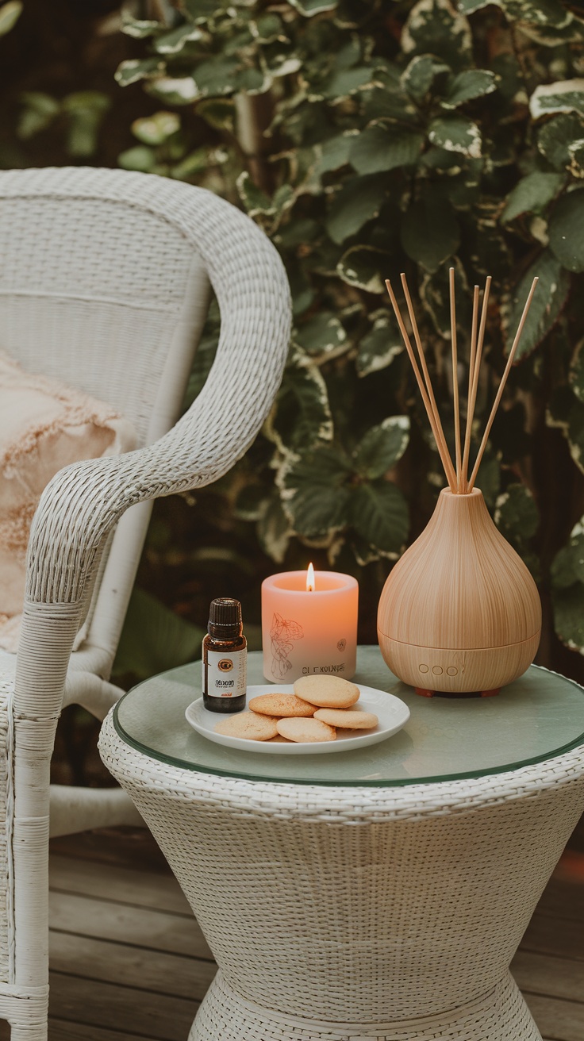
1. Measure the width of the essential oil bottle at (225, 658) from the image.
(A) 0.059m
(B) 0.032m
B
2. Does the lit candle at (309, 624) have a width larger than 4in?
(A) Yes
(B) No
B
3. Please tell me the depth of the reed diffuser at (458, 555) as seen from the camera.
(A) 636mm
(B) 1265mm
B
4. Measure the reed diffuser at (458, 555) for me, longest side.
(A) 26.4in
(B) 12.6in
B
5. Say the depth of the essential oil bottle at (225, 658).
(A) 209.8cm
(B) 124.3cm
B
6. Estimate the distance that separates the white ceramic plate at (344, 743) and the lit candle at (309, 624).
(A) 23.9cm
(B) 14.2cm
B
